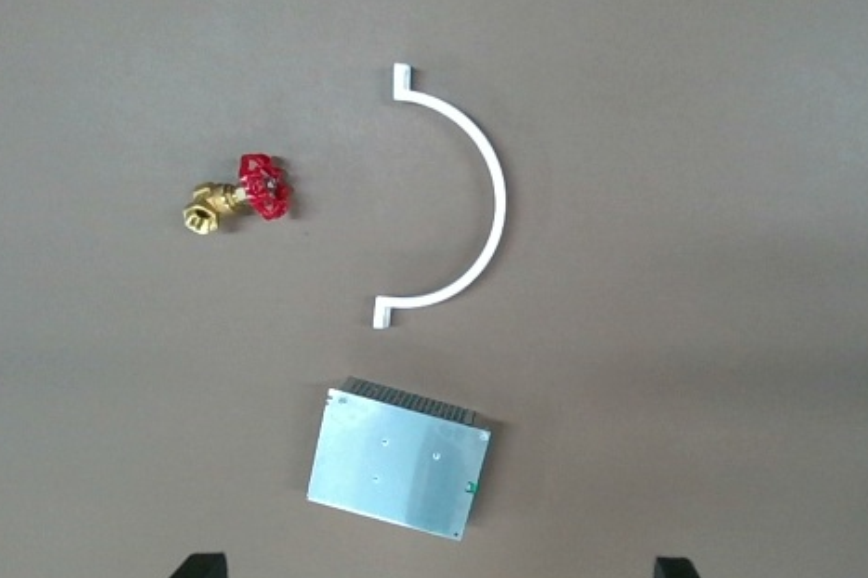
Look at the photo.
<question>Which side of the image would the grey metal box at <398, 456> move toward on its way to the red valve, the left or the right?</question>
<answer>left</answer>
<question>With the red valve as the fixed target, is the grey metal box at <398, 456> moved down or up in the image?</question>
<answer>up</answer>
<question>Quick one: in the image, is the red valve right of the white curved bracket or left of it?</question>
<answer>left</answer>
<question>Would the grey metal box at <398, 456> be too wide to fit between fingers spread 26 centimetres apart? Write 1 for yes and 0 for no.</question>
<answer>0</answer>
